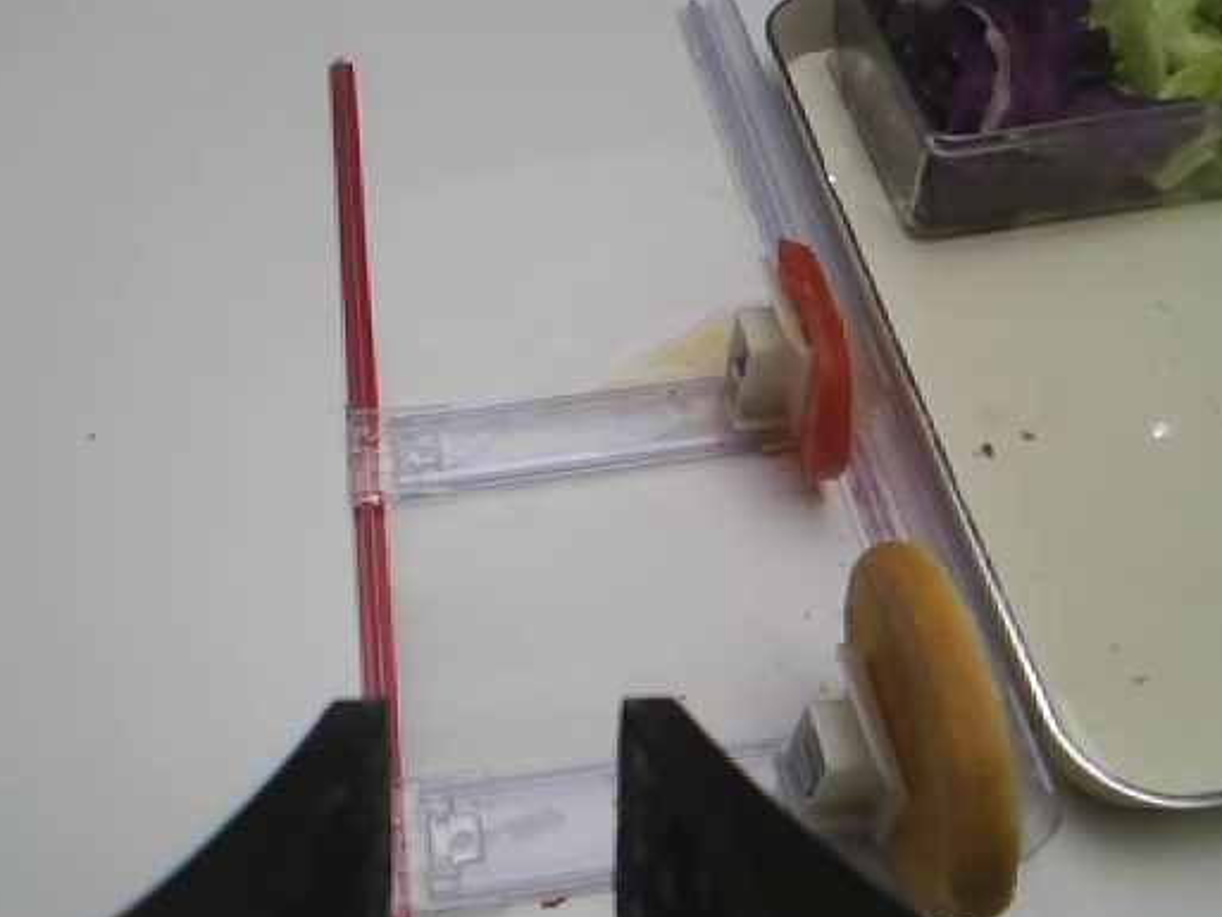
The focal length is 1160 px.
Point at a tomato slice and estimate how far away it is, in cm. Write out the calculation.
Position in the image: (825, 429)
Edge pixels: (806, 246), (833, 477)
Span in the image = √((833 - 806)² + (477 - 246)²) = 233 px
True span ≈ 7.2 cm
Depth = focal length · true span / span in the image = 1160 · 7.2 / 233 = 35.8 cm
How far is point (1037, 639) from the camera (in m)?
0.342
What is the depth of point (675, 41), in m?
0.520
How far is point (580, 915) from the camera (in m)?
0.311
